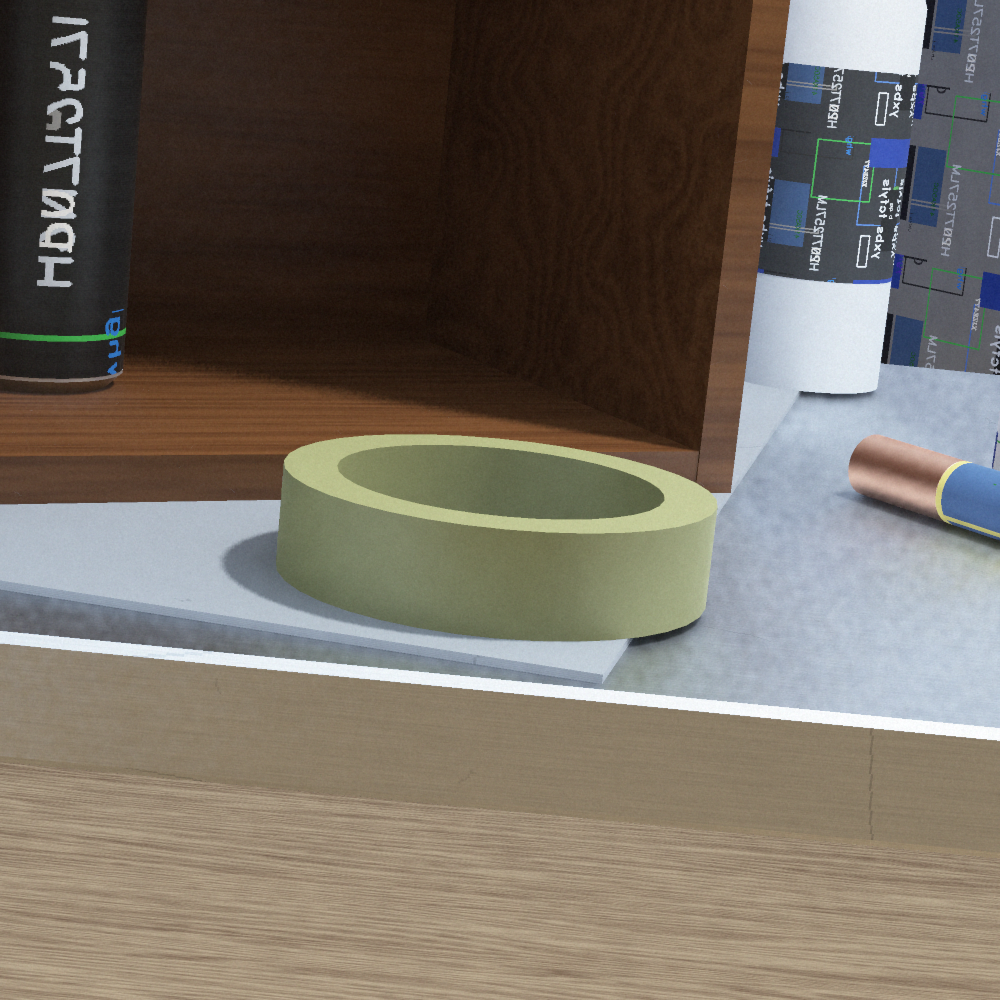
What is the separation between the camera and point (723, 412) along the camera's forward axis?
2.297ft

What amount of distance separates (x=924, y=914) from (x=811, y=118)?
1656mm

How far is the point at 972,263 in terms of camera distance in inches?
189.75

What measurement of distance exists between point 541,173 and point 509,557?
0.273 metres

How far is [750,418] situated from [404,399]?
14.8cm

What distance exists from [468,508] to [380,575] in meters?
0.083

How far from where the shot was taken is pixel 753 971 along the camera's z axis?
2.234 metres

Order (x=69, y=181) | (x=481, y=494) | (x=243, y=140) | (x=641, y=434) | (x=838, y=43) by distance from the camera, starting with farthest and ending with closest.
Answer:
(x=838, y=43), (x=243, y=140), (x=641, y=434), (x=69, y=181), (x=481, y=494)

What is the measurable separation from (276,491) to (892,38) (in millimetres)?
344

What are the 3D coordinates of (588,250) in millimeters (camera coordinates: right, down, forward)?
(27, -75, 752)

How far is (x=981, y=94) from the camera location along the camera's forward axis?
15.675 ft

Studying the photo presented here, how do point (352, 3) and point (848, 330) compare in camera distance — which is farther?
point (848, 330)

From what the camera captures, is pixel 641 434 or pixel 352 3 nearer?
pixel 641 434

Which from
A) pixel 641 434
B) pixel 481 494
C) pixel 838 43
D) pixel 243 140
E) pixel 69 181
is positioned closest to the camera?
pixel 481 494

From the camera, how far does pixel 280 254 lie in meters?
0.817

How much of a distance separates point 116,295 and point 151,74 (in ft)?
0.385

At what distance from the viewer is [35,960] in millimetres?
2104

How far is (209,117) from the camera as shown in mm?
795

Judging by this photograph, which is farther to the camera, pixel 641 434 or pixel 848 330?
pixel 848 330

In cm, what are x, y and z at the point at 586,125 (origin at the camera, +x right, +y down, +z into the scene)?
(2.6, -11.3, 75.2)

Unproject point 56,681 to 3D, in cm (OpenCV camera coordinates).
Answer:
(-9.1, 3.7, 50.9)

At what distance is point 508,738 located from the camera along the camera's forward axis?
20.09 inches

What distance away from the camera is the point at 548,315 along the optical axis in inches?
30.48
